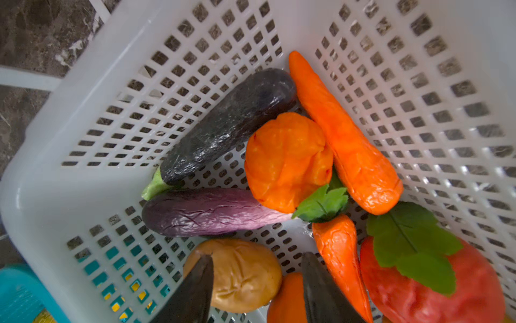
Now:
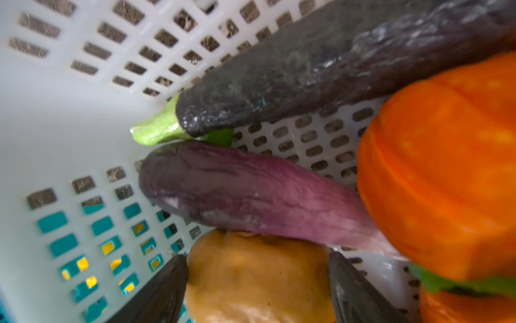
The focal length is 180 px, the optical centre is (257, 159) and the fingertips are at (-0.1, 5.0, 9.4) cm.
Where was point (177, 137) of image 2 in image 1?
[163, 188]
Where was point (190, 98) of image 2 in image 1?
[167, 164]
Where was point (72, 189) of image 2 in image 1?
[90, 234]
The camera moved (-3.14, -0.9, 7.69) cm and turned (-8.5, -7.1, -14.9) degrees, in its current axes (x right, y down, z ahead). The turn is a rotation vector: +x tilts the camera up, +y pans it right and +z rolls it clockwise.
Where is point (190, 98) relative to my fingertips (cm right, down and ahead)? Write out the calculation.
Match in image 1: (167, 164)
Lens distortion: small, but non-square pixels can throw off triangulation
Depth by eye ≈ 9.1 cm
Right of the camera ≈ -3.4 cm
Down from the camera ≈ -2.9 cm
From the fingertips = (right, down, depth) - fingertips = (-3.4, -2.9, 9.1) - (-0.1, 5.0, 9.4) = (-3.3, -7.9, -0.3) cm
If I closed now, would that point be between the fingertips? no
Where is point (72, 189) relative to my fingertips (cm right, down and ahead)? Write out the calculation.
Match in image 1: (90, 234)
Lens distortion: small
With the camera's turn undone = (90, 234) rotated by (8.5, 7.1, 14.9) degrees = (123, 163)
Shift in x = 123 - 72 = 51 px
Pixels from centre = 123 - 257 = -134 px
Depth = (focal length * move right - pixels from centre * move ahead) / shift = (180 * (-3.14) - (-134) * 7.69) / 51 = (-565.2 - (-1030.46)) / 51 = 465.26 / 51 = 9.1 cm
Right of the camera = (x - centre x) * depth / focal length = (72 - 257) * 9.1 / 180 = -9.4 cm
Down from the camera = (y - centre y) * depth / focal length = (189 - 159) * 9.1 / 180 = 1.5 cm
From the fingertips = (right, down, depth) - fingertips = (-9.4, 1.5, 9.1) - (-0.1, 5.0, 9.4) = (-9.3, -3.5, -0.3) cm
If I closed now, would that point be between the fingertips? no
